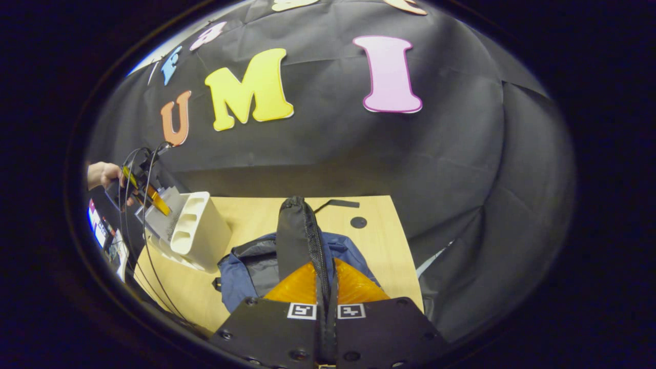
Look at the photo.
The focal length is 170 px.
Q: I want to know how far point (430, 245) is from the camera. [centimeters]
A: 73.9 cm
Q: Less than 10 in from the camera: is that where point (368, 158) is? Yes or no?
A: no
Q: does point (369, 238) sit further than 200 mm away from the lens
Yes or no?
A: yes
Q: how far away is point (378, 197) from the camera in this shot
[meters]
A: 0.660 m
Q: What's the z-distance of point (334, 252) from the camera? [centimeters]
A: 42.8 cm
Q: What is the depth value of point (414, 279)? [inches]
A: 14.3 in
